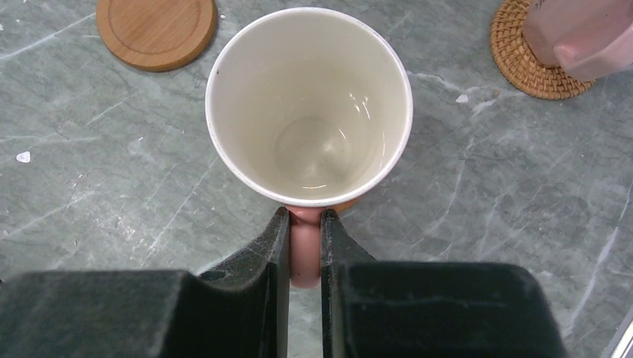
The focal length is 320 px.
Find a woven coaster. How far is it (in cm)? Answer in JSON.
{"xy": [539, 80], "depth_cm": 25.4}
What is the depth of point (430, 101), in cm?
25.4
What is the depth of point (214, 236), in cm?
23.5
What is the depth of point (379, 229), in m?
0.24
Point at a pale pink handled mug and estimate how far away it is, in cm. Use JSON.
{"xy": [308, 104], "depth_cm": 19.0}
